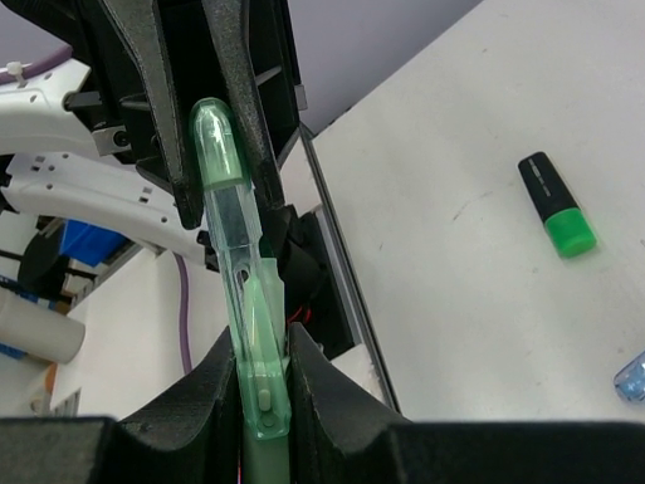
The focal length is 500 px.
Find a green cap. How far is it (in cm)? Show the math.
Position in the image: (570, 233)
Edges: (559, 213), (581, 252)
Apparent span = sqrt((581 - 559)^2 + (252 - 213)^2) = 45 px
True span ≈ 3.4 cm
Distance from the camera = focal length * true span / apparent span = 500 * 3.4 / 45 = 37.8 cm
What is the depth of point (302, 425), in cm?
7.1
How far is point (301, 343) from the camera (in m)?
0.117
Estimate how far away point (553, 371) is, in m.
0.346
